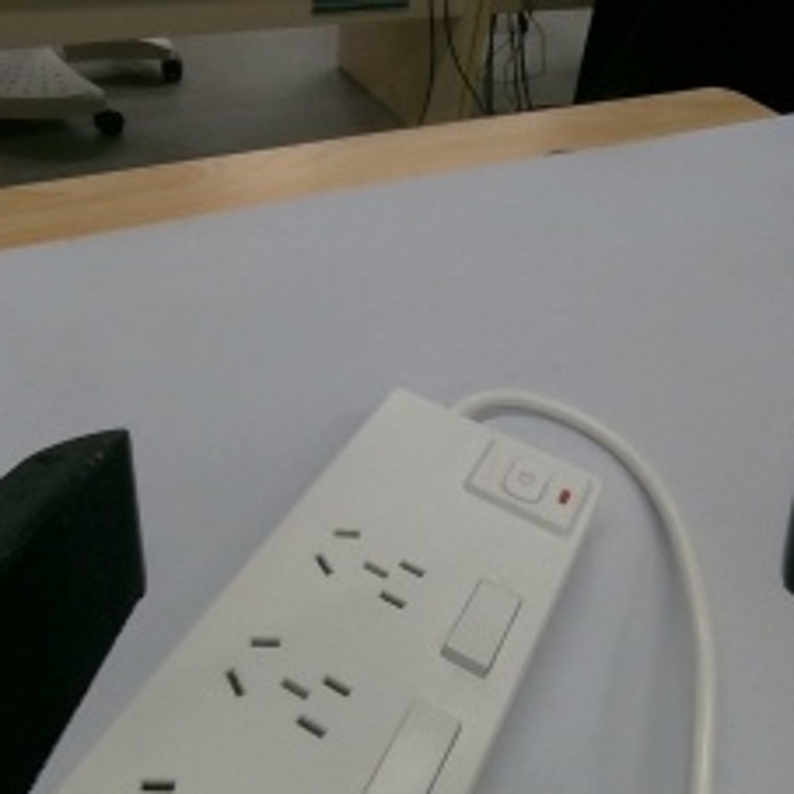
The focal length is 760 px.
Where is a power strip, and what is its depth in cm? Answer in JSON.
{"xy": [309, 722], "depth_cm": 19.5}
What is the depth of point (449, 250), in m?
0.404
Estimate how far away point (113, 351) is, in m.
0.321
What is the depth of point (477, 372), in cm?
33.6
